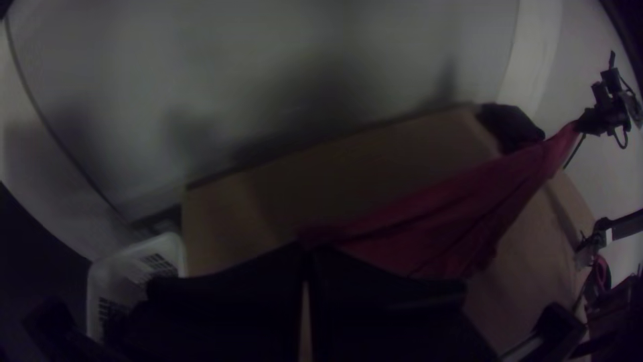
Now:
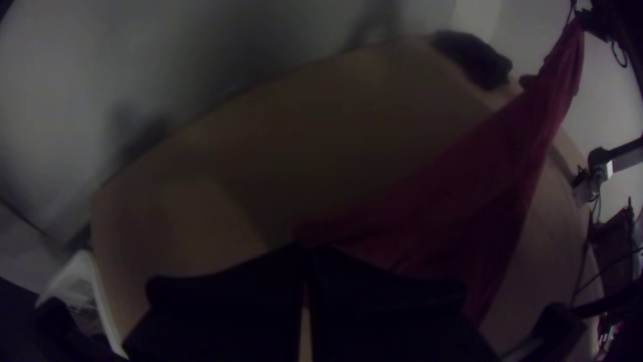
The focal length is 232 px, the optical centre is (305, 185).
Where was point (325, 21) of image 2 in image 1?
[392, 89]
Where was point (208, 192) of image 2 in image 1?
[292, 214]
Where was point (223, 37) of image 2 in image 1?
[313, 95]
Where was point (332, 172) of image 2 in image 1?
[379, 216]
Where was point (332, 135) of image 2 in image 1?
[384, 190]
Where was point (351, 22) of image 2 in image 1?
[413, 91]
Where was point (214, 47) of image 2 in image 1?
[305, 101]
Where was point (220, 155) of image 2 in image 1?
[303, 189]
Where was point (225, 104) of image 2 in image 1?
[309, 150]
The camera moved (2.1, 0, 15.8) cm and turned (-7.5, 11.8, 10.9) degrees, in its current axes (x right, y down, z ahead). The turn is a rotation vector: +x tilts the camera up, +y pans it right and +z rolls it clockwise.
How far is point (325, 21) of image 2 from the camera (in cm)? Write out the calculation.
Match in image 1: (392, 89)
Lens distortion: too large to triangulate
Depth by eye ~ 49.7 cm
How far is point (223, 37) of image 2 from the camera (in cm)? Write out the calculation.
Match in image 1: (313, 95)
Lens distortion: too large to triangulate
Depth by eye ~ 40.0 cm
